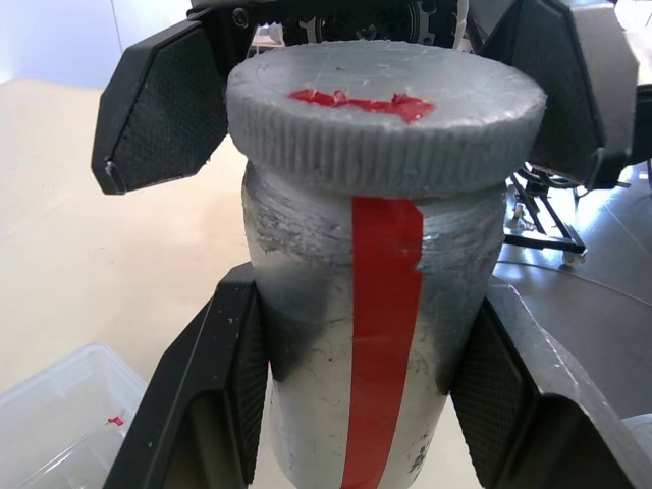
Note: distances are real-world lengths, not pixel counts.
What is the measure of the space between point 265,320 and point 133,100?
43 mm

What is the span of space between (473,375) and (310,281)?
1.42 inches

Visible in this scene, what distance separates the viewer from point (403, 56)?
0.07 meters

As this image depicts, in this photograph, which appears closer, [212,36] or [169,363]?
[169,363]

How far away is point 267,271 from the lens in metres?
0.07

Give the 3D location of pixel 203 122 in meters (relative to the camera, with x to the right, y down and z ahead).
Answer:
(-0.024, -0.025, 0.080)

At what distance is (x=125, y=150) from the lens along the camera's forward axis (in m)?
0.06

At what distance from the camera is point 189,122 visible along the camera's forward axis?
0.248 ft

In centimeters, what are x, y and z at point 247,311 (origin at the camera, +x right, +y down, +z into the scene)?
(-1.4, 1.1, 6.9)

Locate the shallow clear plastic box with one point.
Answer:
(56, 422)

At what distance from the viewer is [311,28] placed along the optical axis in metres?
0.11

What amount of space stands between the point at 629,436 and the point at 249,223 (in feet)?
0.21

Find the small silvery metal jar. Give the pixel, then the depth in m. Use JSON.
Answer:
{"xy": [373, 377], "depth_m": 0.068}

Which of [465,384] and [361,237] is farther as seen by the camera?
[465,384]

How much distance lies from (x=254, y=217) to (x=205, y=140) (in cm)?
2.6

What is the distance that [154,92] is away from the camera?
0.07m

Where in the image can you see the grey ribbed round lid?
[383,127]

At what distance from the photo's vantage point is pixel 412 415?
7.7 cm

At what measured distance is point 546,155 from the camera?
6.5 centimetres

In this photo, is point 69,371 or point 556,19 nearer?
point 556,19
